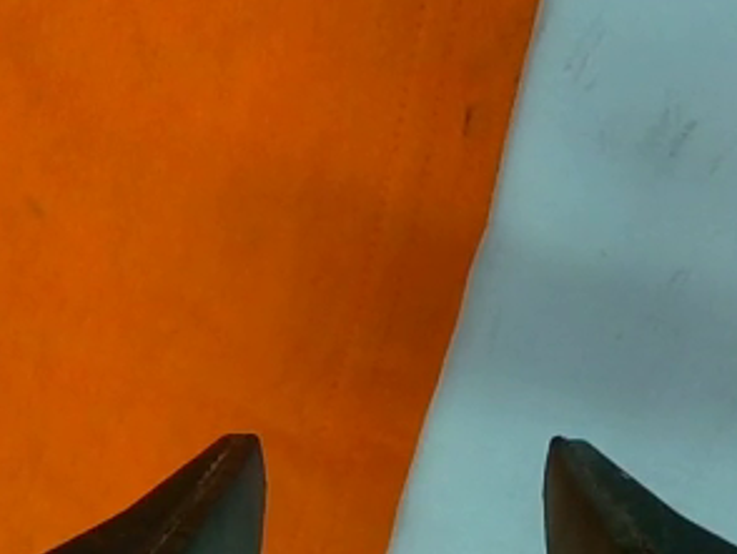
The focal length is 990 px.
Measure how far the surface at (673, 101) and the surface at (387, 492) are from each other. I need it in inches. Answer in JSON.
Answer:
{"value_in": 3.8}
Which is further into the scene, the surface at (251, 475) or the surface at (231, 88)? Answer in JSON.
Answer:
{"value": "surface at (231, 88)"}
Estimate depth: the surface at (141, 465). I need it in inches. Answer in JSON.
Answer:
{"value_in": 8.0}
